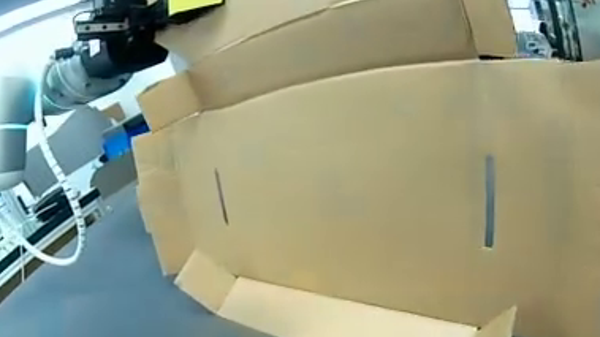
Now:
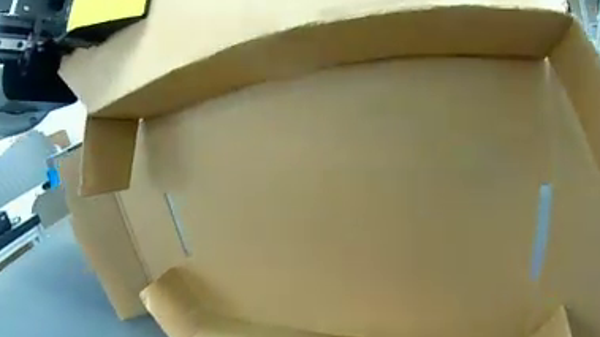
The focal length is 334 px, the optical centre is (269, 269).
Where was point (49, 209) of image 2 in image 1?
[108, 181]
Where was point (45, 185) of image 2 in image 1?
[102, 158]
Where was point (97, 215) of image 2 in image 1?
[148, 200]
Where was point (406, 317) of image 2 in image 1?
[391, 287]
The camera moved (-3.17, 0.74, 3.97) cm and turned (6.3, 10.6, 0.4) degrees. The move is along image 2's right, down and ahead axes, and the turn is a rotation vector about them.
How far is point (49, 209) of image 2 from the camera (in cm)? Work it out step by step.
In image 1: (108, 181)
Lens distortion: too large to triangulate
Depth ≈ 141.8 cm
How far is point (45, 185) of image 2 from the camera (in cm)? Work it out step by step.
In image 1: (102, 158)
Lens distortion: too large to triangulate
Depth ≈ 204.2 cm
